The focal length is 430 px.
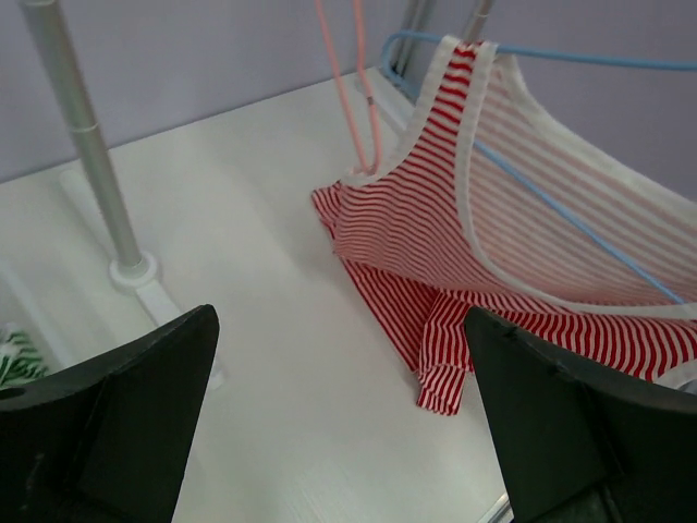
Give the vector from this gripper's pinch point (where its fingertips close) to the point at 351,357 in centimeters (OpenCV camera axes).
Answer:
(0.3, 10.0, 40.0)

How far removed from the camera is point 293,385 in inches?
20.37

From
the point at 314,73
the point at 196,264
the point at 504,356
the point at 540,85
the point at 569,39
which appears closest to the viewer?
the point at 504,356

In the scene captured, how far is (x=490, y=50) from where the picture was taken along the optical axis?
268mm

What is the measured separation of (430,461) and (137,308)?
1.322ft

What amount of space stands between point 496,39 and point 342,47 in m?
0.27

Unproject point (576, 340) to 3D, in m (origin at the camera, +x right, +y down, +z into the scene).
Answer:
(0.193, 0.064, 0.359)

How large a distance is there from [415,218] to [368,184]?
5.4 cm

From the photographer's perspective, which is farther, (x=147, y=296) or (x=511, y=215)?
(x=147, y=296)

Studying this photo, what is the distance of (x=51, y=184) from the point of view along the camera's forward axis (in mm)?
587

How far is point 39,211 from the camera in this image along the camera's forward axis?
0.56 metres

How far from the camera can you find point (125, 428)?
0.288 ft

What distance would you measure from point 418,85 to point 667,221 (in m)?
0.72

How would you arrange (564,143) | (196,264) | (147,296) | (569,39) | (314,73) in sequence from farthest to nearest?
(314,73) → (569,39) → (196,264) → (147,296) → (564,143)

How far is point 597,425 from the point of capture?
0.244 feet

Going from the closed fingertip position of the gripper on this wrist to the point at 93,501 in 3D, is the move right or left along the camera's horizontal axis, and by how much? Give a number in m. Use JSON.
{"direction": "left", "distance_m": 0.046}

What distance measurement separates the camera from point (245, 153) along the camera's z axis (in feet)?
2.26

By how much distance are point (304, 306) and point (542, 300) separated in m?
0.31

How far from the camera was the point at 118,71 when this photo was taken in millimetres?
553

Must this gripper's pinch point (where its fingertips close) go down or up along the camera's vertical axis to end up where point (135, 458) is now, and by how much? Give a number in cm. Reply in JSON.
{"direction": "down", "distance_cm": 2.3}

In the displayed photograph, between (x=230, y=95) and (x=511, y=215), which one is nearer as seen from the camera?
(x=511, y=215)

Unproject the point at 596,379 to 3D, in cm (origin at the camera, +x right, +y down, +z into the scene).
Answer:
(5.0, 2.3, 8.5)

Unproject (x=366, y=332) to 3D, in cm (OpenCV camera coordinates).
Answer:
(2.2, 9.0, 57.1)

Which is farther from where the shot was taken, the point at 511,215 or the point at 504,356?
the point at 511,215

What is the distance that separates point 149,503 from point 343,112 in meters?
0.76

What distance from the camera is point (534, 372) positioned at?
0.10m

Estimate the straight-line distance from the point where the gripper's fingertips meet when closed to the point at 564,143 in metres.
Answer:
0.22
